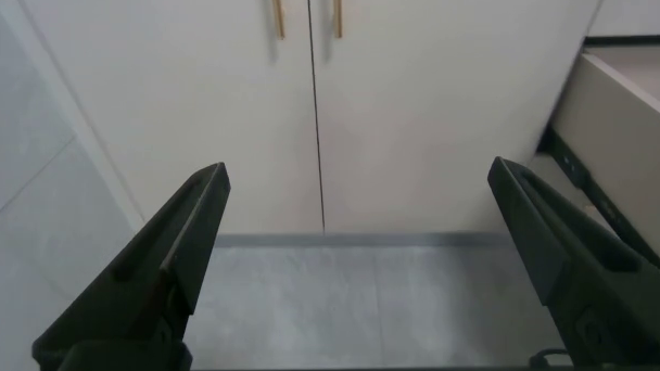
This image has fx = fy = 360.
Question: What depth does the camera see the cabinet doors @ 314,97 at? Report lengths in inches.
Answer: approximately 22.5 inches

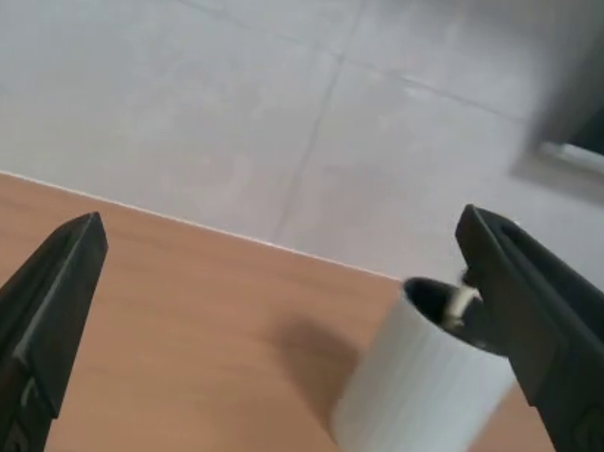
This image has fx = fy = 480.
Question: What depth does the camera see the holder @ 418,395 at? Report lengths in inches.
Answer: approximately 18.1 inches

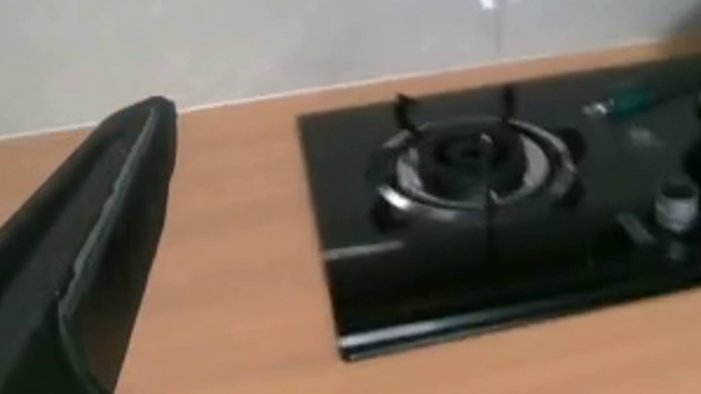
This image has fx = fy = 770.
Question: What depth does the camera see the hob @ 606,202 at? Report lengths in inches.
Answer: approximately 26.2 inches

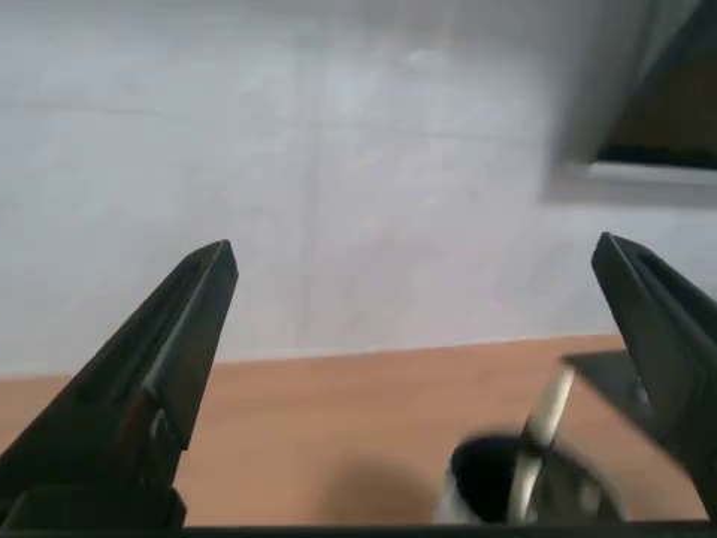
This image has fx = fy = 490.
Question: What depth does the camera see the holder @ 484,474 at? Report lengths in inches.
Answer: approximately 15.7 inches

